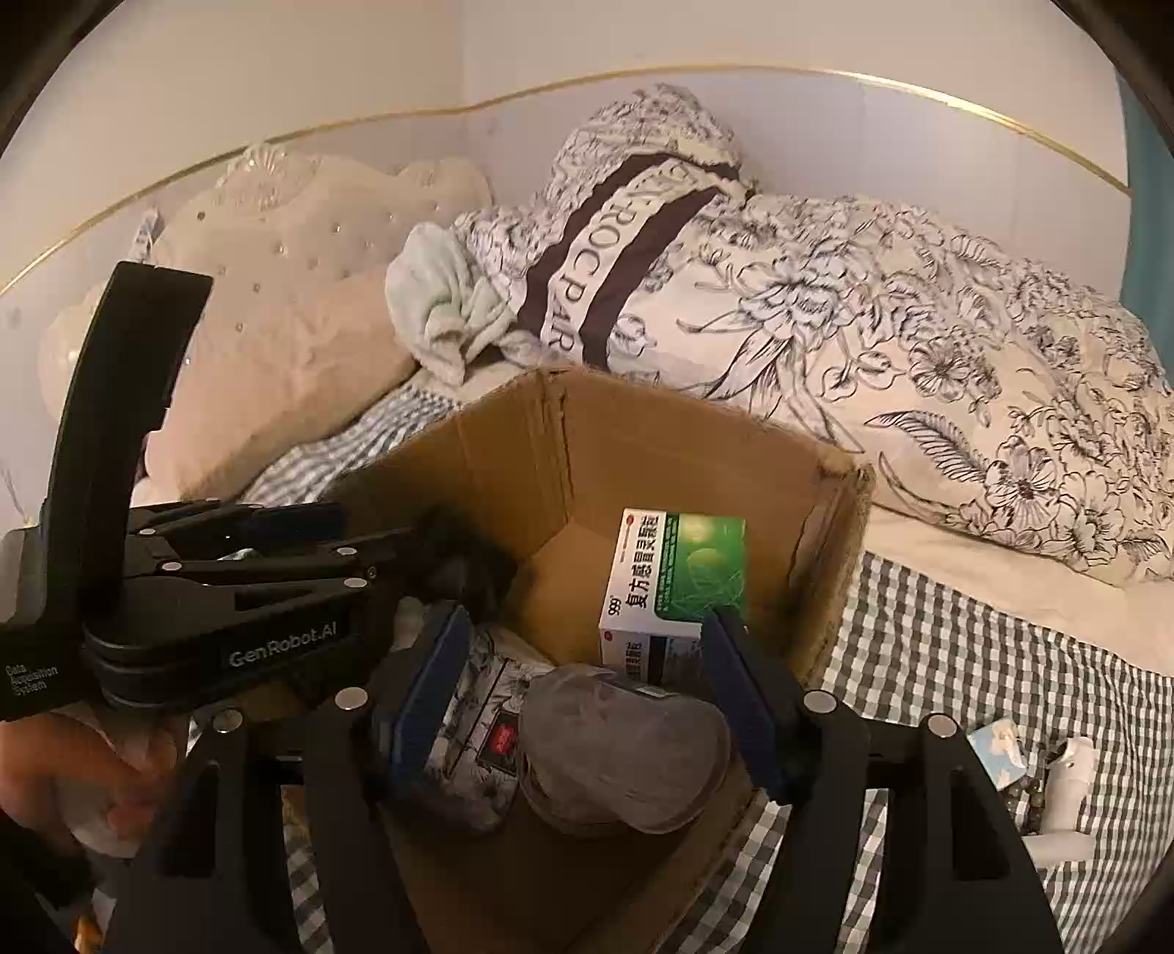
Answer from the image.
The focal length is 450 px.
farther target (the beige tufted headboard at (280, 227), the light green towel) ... The beige tufted headboard.
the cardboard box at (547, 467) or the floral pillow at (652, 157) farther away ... The floral pillow.
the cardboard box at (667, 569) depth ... 245 millimeters.
